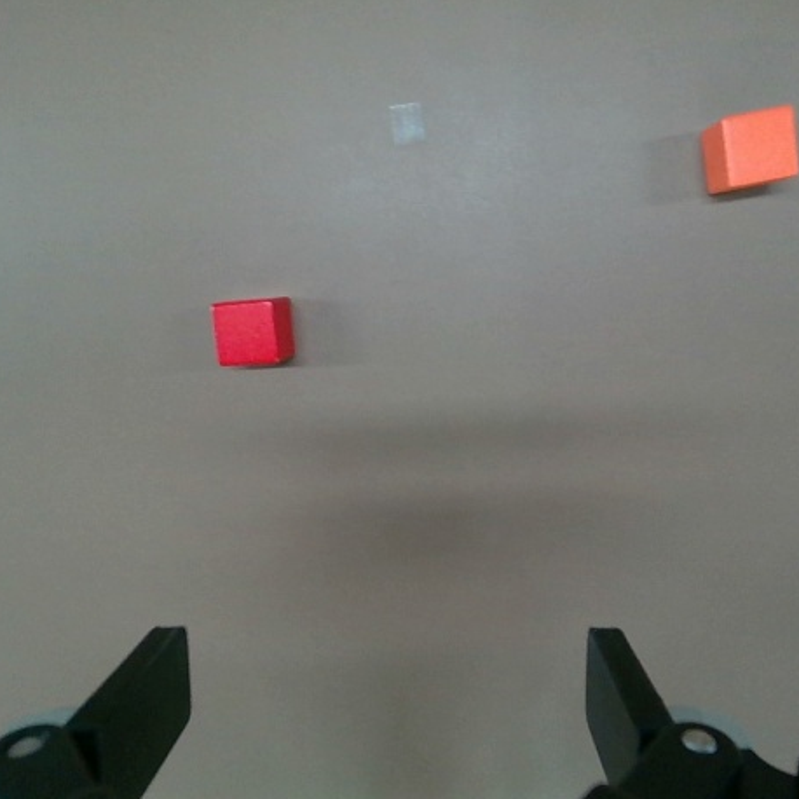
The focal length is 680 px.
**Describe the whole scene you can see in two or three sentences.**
I'm looking at a plain grey surface with a red block left of centre and an orange block near the upper right edge. A small pale, shiny square patch lies near the top middle. Two black gripper fingers reach in from the bottom corners, with nothing between them.

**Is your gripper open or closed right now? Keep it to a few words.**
Open, with fingers wide apart.

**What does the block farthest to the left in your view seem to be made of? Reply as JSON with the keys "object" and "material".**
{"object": "red block", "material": "painted wood, by the look of it"}

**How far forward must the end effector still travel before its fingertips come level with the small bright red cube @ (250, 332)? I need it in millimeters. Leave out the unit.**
367

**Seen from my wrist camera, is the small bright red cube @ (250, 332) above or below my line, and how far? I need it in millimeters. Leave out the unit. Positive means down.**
-74

